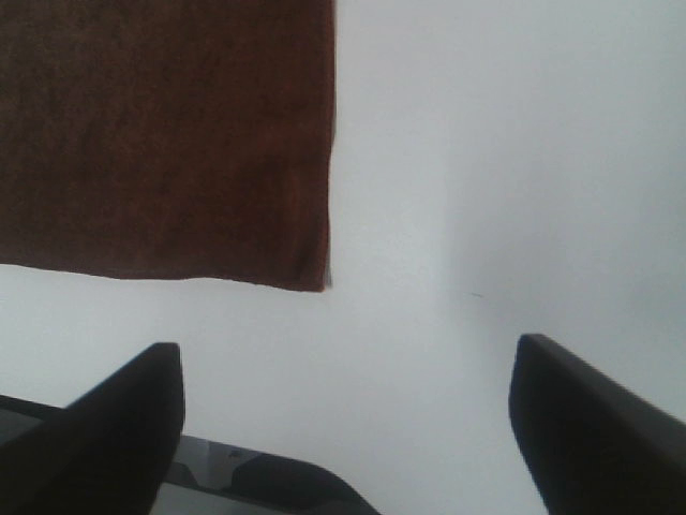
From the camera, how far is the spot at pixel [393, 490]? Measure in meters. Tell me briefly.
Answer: The spot at pixel [393, 490] lies at roughly 0.260 meters from the camera.
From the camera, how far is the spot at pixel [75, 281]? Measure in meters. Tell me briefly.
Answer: The spot at pixel [75, 281] lies at roughly 0.326 meters from the camera.
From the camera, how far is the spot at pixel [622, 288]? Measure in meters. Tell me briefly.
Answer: The spot at pixel [622, 288] lies at roughly 0.224 meters from the camera.
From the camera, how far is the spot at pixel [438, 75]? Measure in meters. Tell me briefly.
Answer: The spot at pixel [438, 75] lies at roughly 0.249 meters from the camera.
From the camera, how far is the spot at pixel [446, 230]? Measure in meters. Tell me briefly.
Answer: The spot at pixel [446, 230] lies at roughly 0.249 meters from the camera.
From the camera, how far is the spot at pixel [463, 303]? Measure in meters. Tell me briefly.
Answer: The spot at pixel [463, 303] lies at roughly 0.247 meters from the camera.
